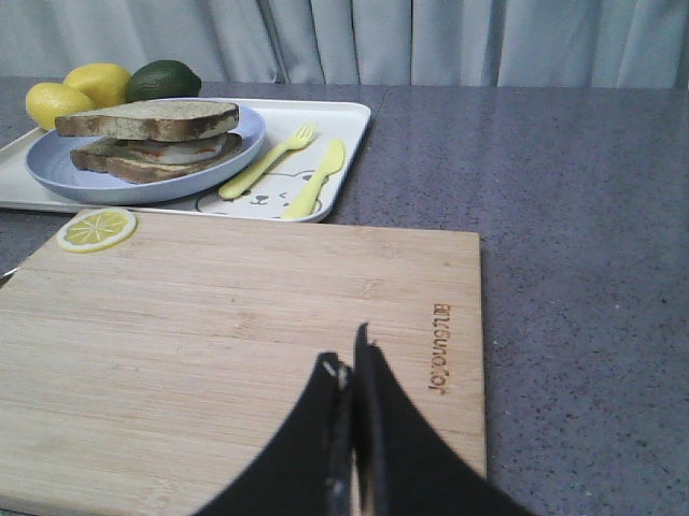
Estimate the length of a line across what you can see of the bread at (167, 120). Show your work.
Actual size ≈ 16.4 cm
Endpoints: (56, 120), (238, 120)
Size in pixels = 238 - 56 = 182 px
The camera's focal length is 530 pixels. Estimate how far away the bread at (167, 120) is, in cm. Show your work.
Depth = focal length * actual size / size in pixels = 530 * 16.4 / 182 = 47.8 cm
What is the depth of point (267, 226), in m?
0.413
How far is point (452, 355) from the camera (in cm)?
29.7
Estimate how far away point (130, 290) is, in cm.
35.8
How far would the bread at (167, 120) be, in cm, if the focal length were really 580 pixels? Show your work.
Depth = focal length * actual size / size in pixels = 580 * 16.4 / 182 = 52.3 cm
